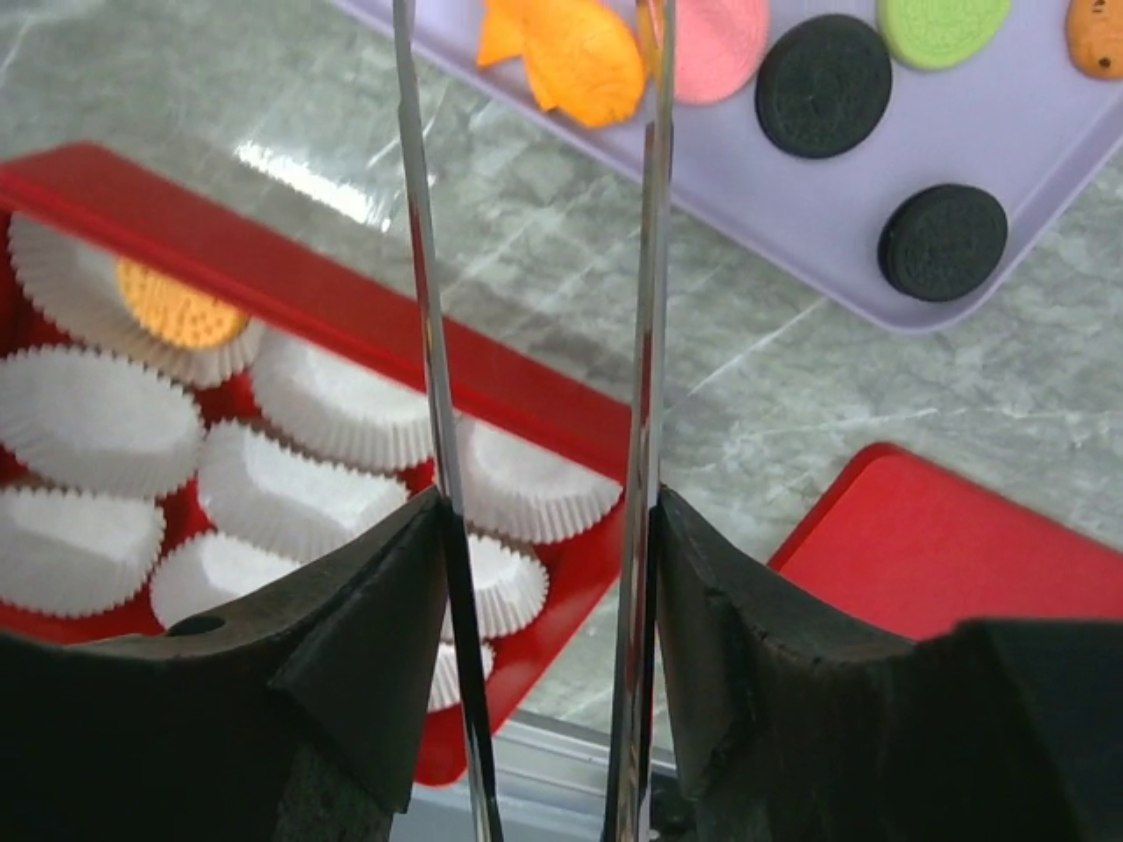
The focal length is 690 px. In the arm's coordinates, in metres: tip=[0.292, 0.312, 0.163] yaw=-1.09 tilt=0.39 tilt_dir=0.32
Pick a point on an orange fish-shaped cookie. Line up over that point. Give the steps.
Orange fish-shaped cookie: pixel (579, 51)
Spot straight below the gripper: (540, 291)
Offset right in the picture ≈ 0.014 m
Offset up in the picture ≈ 0.086 m
Picture right, in the arm's axes = (cos(yaw), sin(yaw)) = (cos(-1.09), sin(-1.09)) = (0.462, -0.887)
Picture up, in the arm's axes = (-sin(yaw), cos(yaw)) = (0.887, 0.462)
Move = offset right × picture right + offset up × picture up = 0.014 × (0.462, -0.887) + 0.086 × (0.887, 0.462) = (0.083, 0.027) m
Target = tip + move = (0.292, 0.312) + (0.083, 0.027) = (0.375, 0.339) m
Distance to move = √(0.083² + 0.027²) = 0.087 m
Lined up already (within 0.02 m)? 0.087 ≥ 0.02, so no
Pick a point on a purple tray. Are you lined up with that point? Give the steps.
Purple tray: pixel (1011, 123)
Spot straight below the gripper: (540, 291)
Offset right in the picture ≈ 0.178 m
Offset up in the picture ≈ 0.063 m
Picture right, in the arm's axes = (cos(yaw), sin(yaw)) = (cos(-1.09), sin(-1.09)) = (0.462, -0.887)
Picture up, in the arm's axes = (-sin(yaw), cos(yaw)) = (0.887, 0.462)
Move = offset right × picture right + offset up × picture up = 0.178 × (0.462, -0.887) + 0.063 × (0.887, 0.462) = (0.138, -0.129) m
Target = tip + move = (0.292, 0.312) + (0.138, -0.129) = (0.430, 0.183) m
Distance to move = √(0.138² + (-0.129)²) = 0.189 m
Lined up (within 0.02 m)? 0.189 ≥ 0.02, so no
